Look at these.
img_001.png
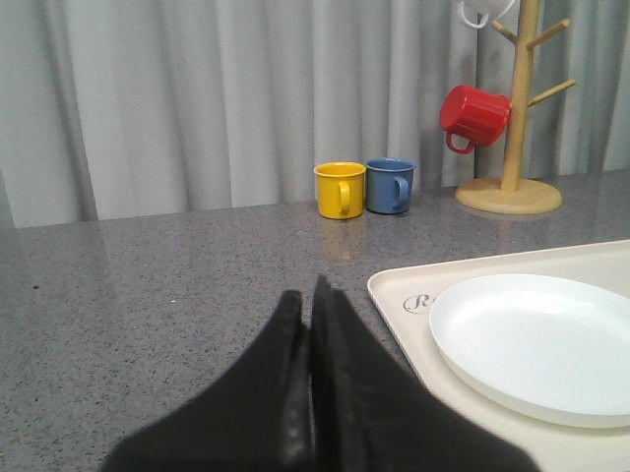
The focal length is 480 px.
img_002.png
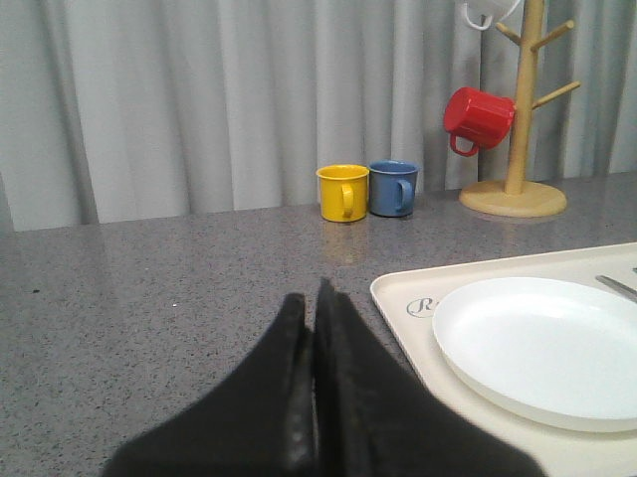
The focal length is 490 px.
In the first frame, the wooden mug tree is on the right.
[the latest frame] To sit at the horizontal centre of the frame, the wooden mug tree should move left.
